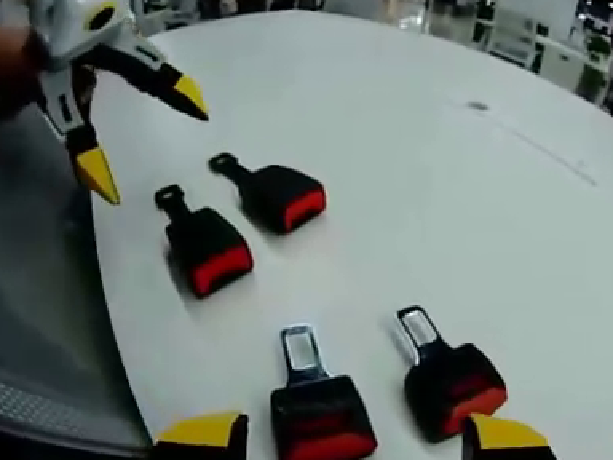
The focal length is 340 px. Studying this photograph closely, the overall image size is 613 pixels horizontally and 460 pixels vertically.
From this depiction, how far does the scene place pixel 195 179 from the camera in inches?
14.23

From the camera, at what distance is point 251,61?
0.75 metres

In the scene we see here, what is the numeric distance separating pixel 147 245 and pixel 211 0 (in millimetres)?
4627

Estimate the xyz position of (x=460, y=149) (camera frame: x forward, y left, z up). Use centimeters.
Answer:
(40.6, -20.1, 11.0)

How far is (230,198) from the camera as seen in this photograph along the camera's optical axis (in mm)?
332

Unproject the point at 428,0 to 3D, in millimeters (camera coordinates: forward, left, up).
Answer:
(3473, -1488, 3039)

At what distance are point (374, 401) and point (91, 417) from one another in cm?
17.6

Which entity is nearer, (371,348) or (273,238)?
(371,348)

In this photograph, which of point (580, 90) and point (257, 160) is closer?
point (257, 160)

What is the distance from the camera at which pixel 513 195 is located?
0.33m

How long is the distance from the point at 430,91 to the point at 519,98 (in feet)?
0.82

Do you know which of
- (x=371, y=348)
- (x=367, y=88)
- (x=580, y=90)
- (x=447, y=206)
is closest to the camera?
(x=371, y=348)

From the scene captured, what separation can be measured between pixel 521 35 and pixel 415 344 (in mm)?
3865

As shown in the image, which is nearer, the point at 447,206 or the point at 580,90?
the point at 447,206

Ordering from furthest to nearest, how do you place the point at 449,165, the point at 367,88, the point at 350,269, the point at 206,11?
the point at 206,11
the point at 367,88
the point at 449,165
the point at 350,269

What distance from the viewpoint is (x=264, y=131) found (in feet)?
1.44

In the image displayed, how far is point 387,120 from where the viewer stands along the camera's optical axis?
1.525 feet

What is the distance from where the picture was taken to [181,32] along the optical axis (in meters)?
1.33

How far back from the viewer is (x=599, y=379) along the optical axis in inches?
6.60

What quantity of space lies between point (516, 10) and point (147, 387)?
4288 millimetres

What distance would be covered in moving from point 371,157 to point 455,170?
10.2 centimetres

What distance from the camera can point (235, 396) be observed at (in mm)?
186

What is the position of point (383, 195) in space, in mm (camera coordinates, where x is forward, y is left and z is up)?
(329, -76, 35)
